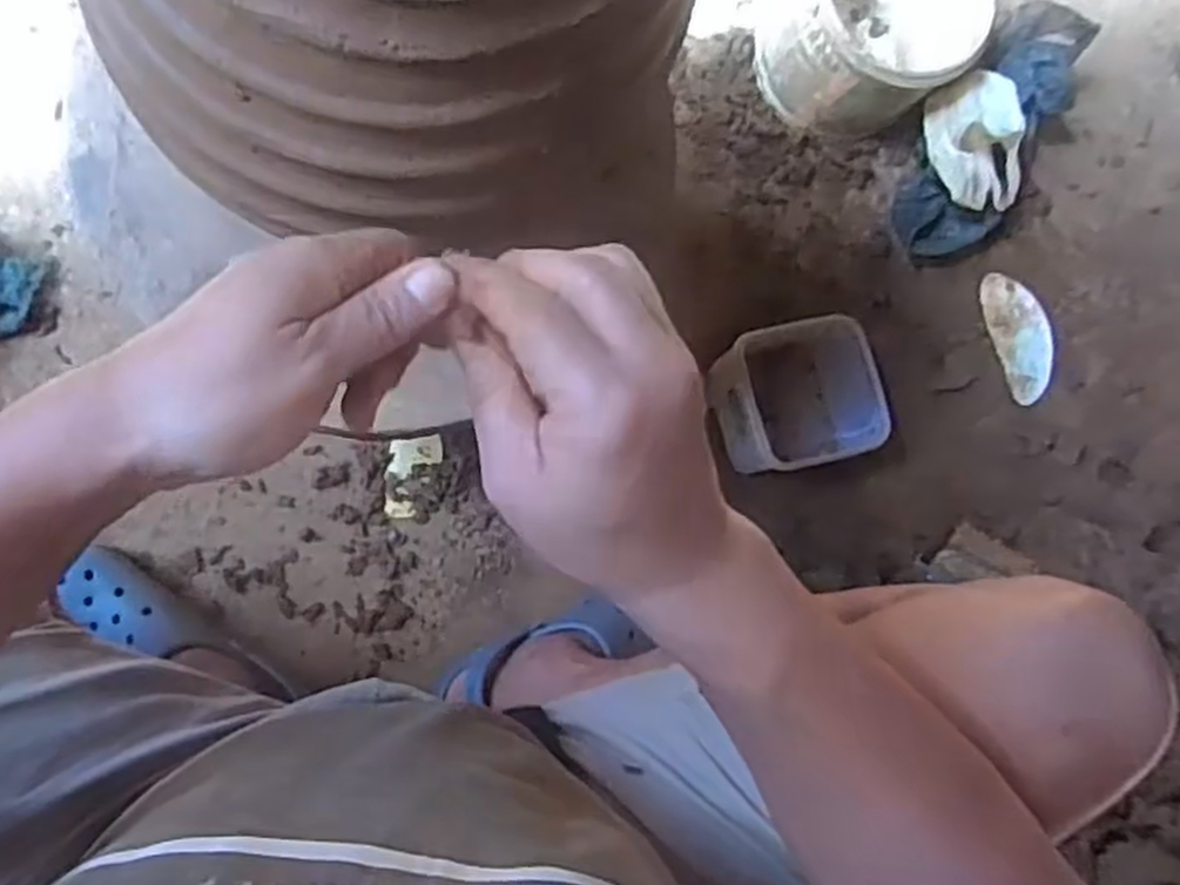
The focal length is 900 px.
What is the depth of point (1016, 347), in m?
0.951
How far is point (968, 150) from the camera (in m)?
0.828
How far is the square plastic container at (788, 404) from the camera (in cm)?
87.1
